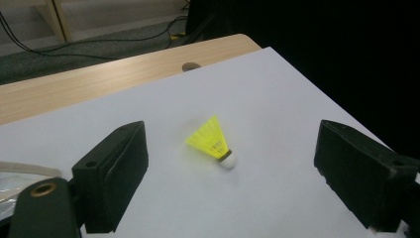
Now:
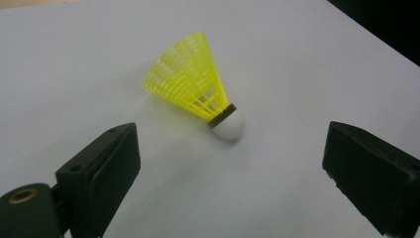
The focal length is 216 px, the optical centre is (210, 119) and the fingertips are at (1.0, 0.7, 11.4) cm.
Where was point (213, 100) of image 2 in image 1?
[220, 148]
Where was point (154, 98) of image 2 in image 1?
[187, 146]
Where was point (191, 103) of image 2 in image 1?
[207, 149]
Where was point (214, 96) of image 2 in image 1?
[220, 146]
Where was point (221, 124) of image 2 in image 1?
[224, 160]
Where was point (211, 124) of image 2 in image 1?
[219, 160]
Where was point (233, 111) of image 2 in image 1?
[230, 153]
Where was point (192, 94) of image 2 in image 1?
[209, 145]
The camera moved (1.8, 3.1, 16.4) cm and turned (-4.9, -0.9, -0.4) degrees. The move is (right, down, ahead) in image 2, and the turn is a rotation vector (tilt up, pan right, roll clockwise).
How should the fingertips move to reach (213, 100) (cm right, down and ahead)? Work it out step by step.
Match in image 1: (220, 148)
Lens distortion: small
With the camera's turn undone = (220, 148) rotated by (4.9, 0.9, 0.4) degrees = (223, 129)
Parallax in y = 129 - 100 = 29 px
Pixels from centre = 129 - 119 = 10 px
Depth = (focal length * move down - pixels from centre * move ahead) / parallax = (216 * 3.1 - 10 * 16.4) / 29 = (669.6 - 164) / 29 = 505.6 / 29 = 17.4 cm
Right of the camera = (x - centre x) * depth / focal length = (213 - 210) * 17.4 / 216 = 0.2 cm
Down from the camera = (y - centre y) * depth / focal length = (100 - 119) * 17.4 / 216 = -1.5 cm
Offset = (right, down, depth) - fingertips = (0.2, -1.5, 17.4) - (1.0, 0.7, 11.4) = (-0.8, -2.2, 6.0) cm
If I closed now, would that point be between the fingertips? no
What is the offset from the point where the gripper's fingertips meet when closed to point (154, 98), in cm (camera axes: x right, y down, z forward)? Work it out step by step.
Match in image 1: (187, 146)
Lens distortion: small
With the camera's turn undone = (187, 146) rotated by (4.9, 0.9, 0.4) degrees = (190, 127)
Parallax in x = 190 - 154 = 36 px
Pixels from centre = 190 - 210 = -20 px
Depth = (focal length * move right - pixels from centre * move ahead) / parallax = (216 * 1.8 - (-20) * 16.4) / 36 = (388.8 - (-328)) / 36 = 716.8 / 36 = 19.9 cm
Right of the camera = (x - centre x) * depth / focal length = (154 - 210) * 19.9 / 216 = -5.2 cm
Down from the camera = (y - centre y) * depth / focal length = (98 - 119) * 19.9 / 216 = -1.9 cm
Offset = (right, down, depth) - fingertips = (-5.2, -1.9, 19.9) - (1.0, 0.7, 11.4) = (-6.2, -2.6, 8.5) cm
If I closed now, would that point be between the fingertips? no
